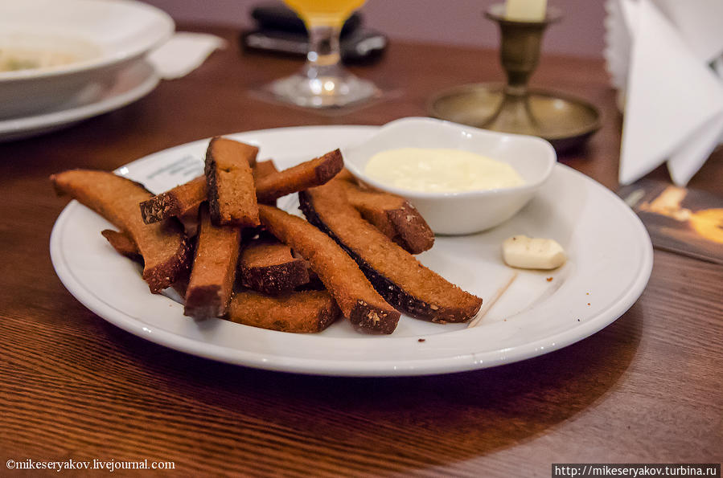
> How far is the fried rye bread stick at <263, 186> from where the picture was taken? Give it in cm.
40.1 cm
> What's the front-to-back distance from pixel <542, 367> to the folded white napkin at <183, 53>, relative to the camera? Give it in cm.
37.0 cm
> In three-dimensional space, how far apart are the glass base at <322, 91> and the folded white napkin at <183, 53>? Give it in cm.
14.2 cm
